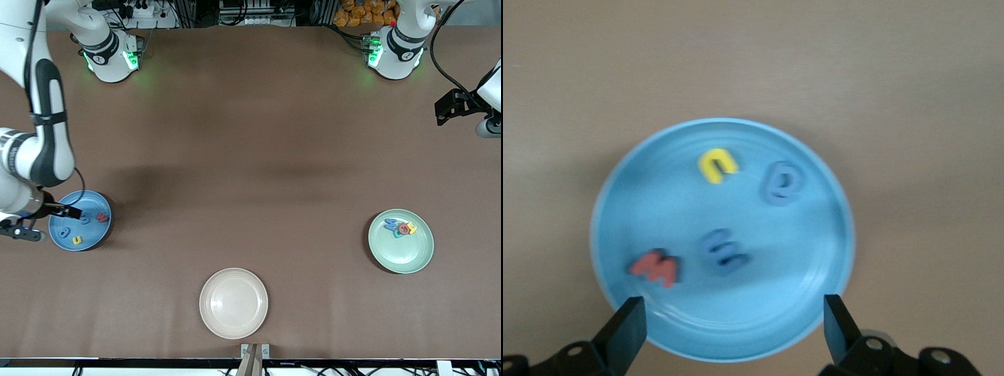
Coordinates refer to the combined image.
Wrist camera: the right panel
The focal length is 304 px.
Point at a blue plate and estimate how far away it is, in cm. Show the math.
Pixel: (660, 204)
Endpoints: (629, 153), (817, 325)
Apparent size = √((817 − 629)² + (325 − 153)²) = 255 px
Real size ≈ 19.7 cm
Depth = focal length × real size ÷ apparent size = 304 × 19.7 ÷ 255 = 23.5 cm
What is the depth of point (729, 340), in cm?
25.8
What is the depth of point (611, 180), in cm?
21.8
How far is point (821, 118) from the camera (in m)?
0.239
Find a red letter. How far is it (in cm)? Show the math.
Pixel: (656, 269)
Endpoints: (639, 259), (675, 274)
Apparent size = √((675 − 639)² + (274 − 259)²) = 39 px
Real size ≈ 3.2 cm
Depth = focal length × real size ÷ apparent size = 304 × 3.2 ÷ 39 = 24.9 cm
